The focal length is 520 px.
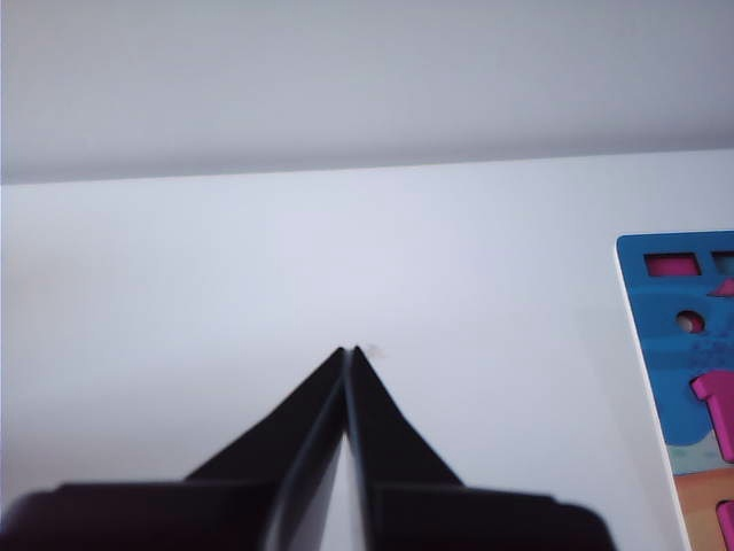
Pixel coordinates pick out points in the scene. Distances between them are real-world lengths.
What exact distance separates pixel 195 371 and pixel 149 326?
6.3 cm

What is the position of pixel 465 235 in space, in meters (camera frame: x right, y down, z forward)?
(0.075, -0.035, 0.442)

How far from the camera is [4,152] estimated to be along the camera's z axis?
0.552 m

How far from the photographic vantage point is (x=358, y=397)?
92 millimetres

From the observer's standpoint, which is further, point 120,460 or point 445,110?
point 445,110

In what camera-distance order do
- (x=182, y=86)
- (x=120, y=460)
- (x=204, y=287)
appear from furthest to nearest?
1. (x=182, y=86)
2. (x=204, y=287)
3. (x=120, y=460)

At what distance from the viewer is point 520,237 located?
0.435 m

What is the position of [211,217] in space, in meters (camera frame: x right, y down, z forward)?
(-0.155, -0.056, 0.489)

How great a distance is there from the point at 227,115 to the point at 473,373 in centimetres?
36.9

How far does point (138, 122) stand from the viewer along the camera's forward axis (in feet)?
1.750

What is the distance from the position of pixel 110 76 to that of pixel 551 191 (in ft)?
1.425

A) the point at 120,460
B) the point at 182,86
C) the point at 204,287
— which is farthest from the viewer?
the point at 182,86

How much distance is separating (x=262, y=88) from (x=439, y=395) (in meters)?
0.357

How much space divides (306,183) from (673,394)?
1.248ft

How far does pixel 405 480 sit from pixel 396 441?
0.011 m

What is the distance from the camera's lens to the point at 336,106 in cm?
52.7

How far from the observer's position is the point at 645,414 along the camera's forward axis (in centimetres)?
30.0

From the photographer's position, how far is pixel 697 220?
1.437 ft

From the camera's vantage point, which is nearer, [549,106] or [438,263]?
[438,263]

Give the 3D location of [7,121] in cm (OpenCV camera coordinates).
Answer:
(-37.6, -15.8, 53.0)

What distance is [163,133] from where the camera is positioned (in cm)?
54.2

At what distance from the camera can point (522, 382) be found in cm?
32.2

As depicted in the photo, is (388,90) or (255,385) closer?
(255,385)
